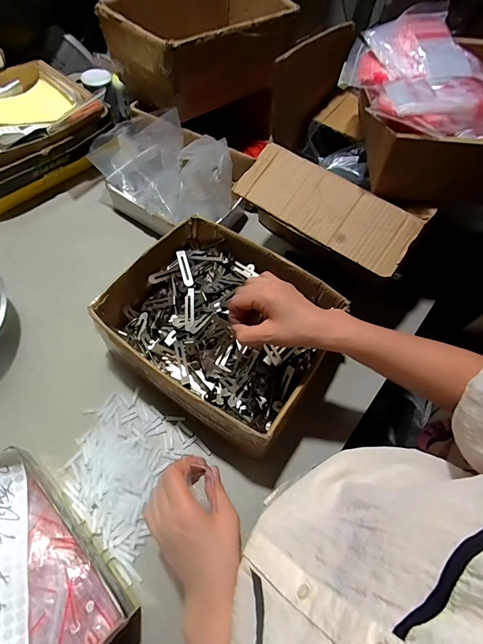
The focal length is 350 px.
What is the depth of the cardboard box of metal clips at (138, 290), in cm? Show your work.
Endpoints: (129, 267), (309, 386)
Real span ≈ 34.5 cm
Apparent span = √((309 - 129)² + (386 - 267)²) = 216 px
Distance = focal length × real span / apparent span = 350 × 34.5 / 216 = 55.9 cm
